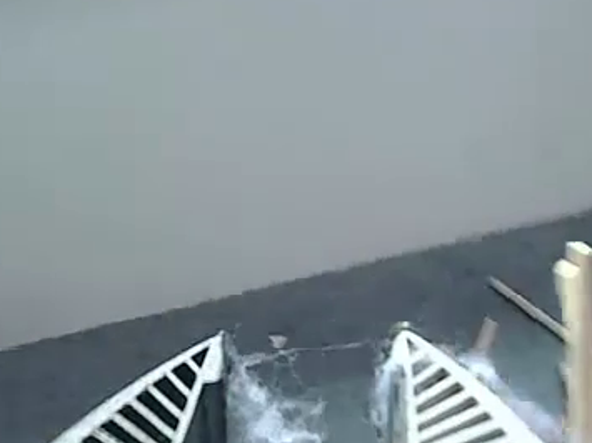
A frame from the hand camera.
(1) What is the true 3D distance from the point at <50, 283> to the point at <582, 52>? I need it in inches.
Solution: They're about 15.6 in apart.
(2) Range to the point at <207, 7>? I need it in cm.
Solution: Estimated at 44.1 cm.
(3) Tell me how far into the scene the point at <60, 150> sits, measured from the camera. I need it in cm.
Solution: About 46.8 cm from the camera.
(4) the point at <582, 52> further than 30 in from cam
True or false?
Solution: False.
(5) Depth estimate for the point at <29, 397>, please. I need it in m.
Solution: The depth is 0.494 m.
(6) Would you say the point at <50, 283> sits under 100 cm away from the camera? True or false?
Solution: True.
